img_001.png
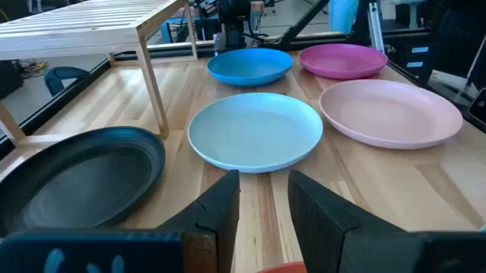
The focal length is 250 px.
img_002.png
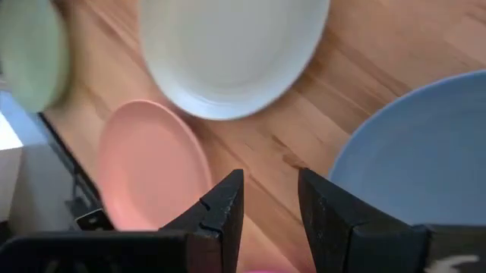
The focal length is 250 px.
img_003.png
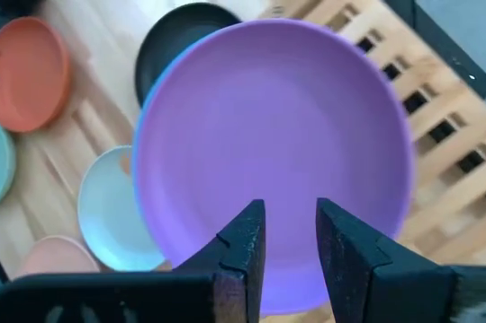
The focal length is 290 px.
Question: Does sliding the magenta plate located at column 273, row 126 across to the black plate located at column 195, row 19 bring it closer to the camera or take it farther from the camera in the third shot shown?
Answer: farther

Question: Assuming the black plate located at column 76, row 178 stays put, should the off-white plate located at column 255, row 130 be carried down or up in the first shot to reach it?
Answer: down

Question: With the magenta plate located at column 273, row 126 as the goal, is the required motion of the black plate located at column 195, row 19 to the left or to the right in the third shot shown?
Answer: right

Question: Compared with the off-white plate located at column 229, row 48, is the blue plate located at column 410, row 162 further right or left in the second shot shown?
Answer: right

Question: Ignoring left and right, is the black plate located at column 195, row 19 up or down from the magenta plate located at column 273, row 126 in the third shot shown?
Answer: up

